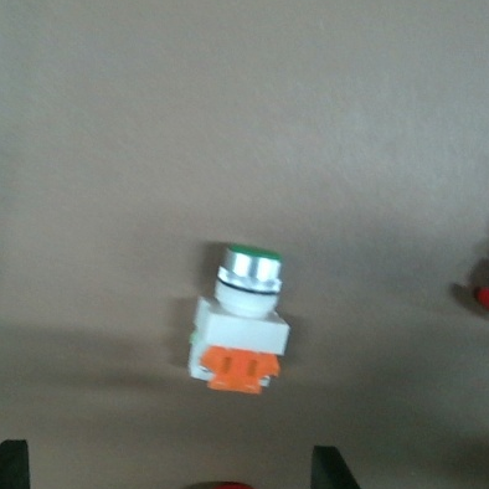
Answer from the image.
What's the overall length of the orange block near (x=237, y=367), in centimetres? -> Around 3.3 cm
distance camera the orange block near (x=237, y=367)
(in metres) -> Around 0.210 m
